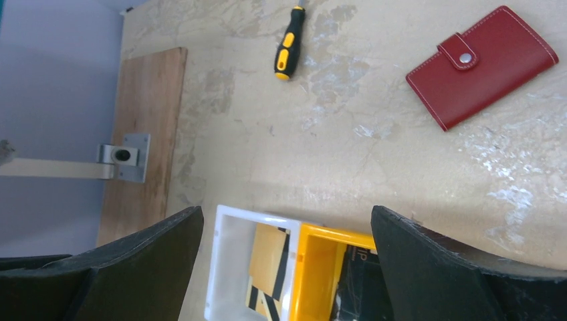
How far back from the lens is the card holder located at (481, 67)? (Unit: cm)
Approximately 27.0 centimetres.
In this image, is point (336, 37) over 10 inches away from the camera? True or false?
True.
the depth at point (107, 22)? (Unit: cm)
Approximately 69.6 centimetres.
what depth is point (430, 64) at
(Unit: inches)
Approximately 11.6 inches.
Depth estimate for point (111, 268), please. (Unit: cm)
Approximately 7.2 centimetres.
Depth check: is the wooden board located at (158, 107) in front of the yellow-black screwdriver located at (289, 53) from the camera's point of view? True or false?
False.
